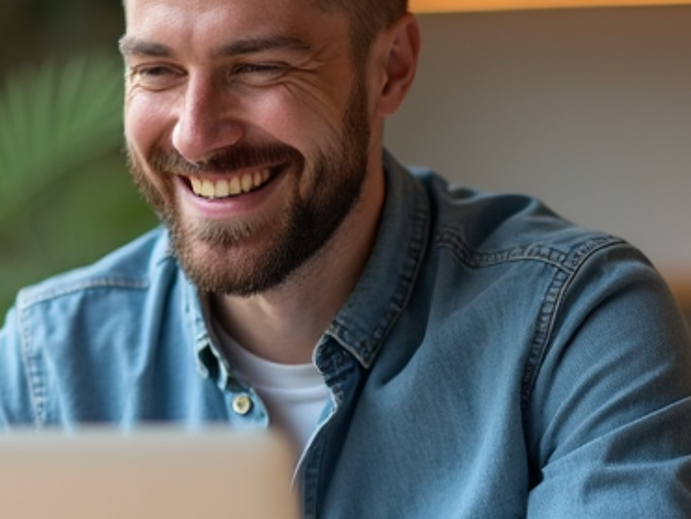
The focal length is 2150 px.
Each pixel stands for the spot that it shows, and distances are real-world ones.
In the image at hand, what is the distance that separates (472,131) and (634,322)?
9.46 feet

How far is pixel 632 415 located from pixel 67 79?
7.21ft

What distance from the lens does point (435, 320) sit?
1.61m

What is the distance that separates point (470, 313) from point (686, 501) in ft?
0.93

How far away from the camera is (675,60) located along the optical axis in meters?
4.33

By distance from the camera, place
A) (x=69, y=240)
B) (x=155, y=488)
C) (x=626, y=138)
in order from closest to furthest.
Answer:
(x=155, y=488) < (x=69, y=240) < (x=626, y=138)

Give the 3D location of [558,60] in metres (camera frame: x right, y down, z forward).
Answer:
(0.43, -0.40, 4.35)

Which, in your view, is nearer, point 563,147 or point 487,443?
point 487,443

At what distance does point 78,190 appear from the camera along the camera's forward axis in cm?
358

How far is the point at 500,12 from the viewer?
4.38 metres

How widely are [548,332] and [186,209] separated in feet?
1.01

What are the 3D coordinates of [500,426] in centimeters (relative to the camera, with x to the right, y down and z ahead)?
(11, 12, 152)

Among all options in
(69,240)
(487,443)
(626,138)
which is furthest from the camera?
(626,138)

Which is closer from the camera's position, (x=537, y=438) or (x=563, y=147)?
(x=537, y=438)

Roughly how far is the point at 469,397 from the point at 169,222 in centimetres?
29

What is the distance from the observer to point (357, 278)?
5.64 ft

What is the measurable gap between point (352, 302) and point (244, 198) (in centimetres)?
12

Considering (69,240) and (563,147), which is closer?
(69,240)

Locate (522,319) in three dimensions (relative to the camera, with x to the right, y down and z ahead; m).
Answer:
(0.13, 0.04, 1.56)

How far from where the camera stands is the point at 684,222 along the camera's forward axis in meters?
4.33

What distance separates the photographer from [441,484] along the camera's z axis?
1.55 meters

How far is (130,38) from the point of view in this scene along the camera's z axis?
1609 mm

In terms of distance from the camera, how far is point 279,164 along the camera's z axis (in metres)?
1.65
